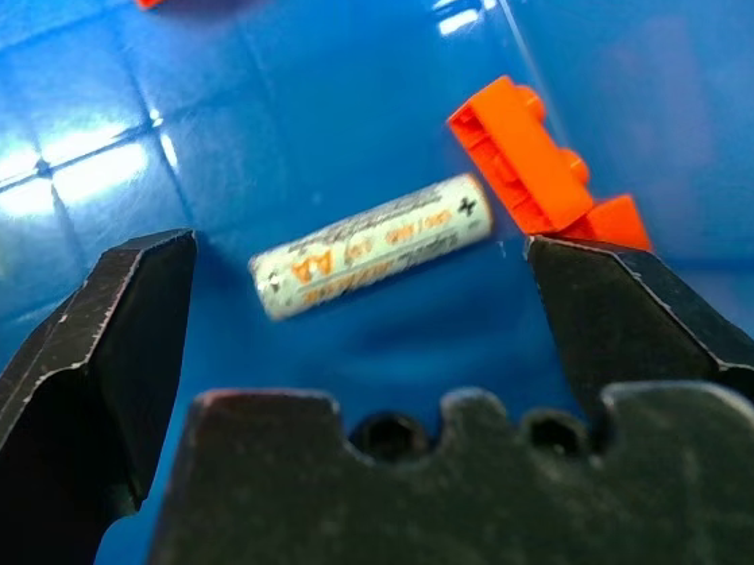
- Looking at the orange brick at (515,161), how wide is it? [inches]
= 0.6
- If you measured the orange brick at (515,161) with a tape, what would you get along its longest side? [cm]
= 2.9
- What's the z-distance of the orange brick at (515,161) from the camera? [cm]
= 9.6
